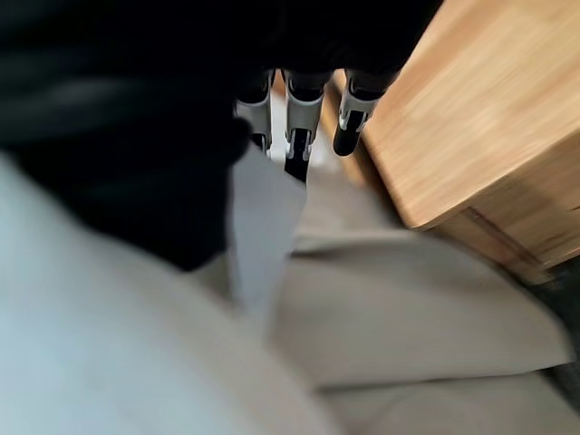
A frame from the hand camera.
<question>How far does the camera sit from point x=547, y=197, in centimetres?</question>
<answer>That's 19.5 cm.</answer>
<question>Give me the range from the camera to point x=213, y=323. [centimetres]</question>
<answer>8.8 cm, roughly.</answer>
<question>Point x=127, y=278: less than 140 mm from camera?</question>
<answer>Yes.</answer>
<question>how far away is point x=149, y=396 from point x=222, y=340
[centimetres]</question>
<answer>It comes to 2.4 cm.</answer>
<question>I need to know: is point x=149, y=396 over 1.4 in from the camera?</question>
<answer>Yes.</answer>
